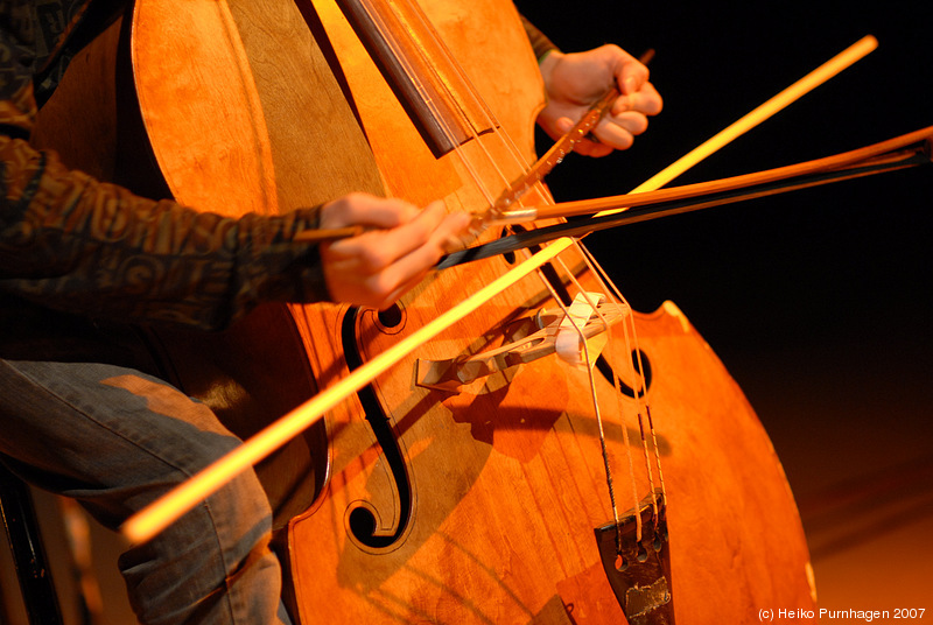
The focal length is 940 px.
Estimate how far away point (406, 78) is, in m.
0.82
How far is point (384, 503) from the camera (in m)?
0.75
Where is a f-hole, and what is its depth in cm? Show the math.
Position in the image: (390, 450)
Endpoints: (357, 308), (387, 546)
Apparent size = √((387 − 357)² + (546 − 308)²) = 240 px
Real size ≈ 19.0 cm
Distance = focal length × real size / apparent size = 940 × 19.0 / 240 = 74.4 cm
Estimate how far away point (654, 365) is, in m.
0.91
